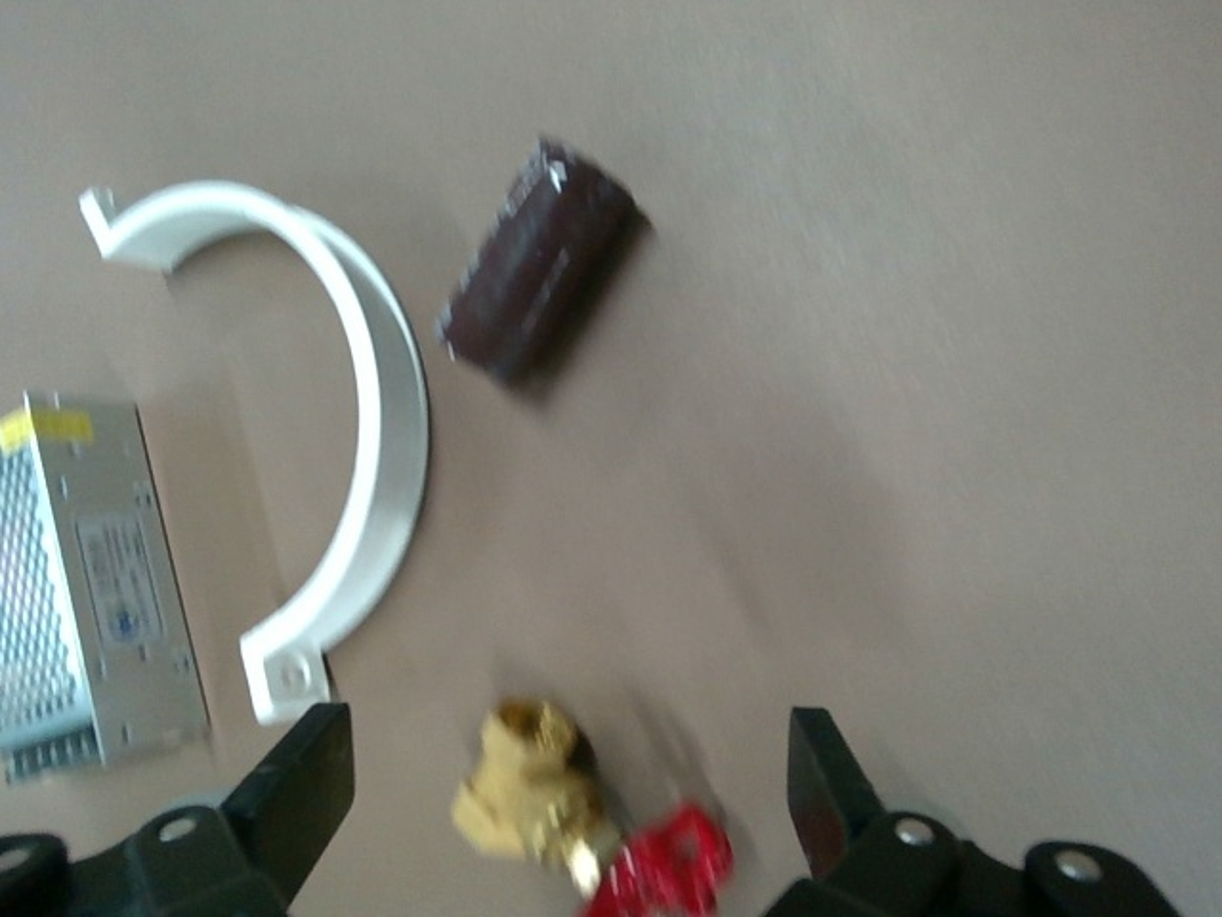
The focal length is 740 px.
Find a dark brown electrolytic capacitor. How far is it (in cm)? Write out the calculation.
Position in the image: (566, 211)
Edge pixels: (472, 361), (595, 166)
Apparent span = sqrt((595 - 472)**2 + (361 - 166)**2) = 231 px
True span ~ 6.0 cm
Distance from the camera = focal length * true span / apparent span = 740 * 6.0 / 231 = 19.2 cm
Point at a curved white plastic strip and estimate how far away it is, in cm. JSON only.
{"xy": [176, 220], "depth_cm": 25.4}
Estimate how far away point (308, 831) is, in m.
0.129
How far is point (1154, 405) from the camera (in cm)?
16.2
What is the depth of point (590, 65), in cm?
21.4
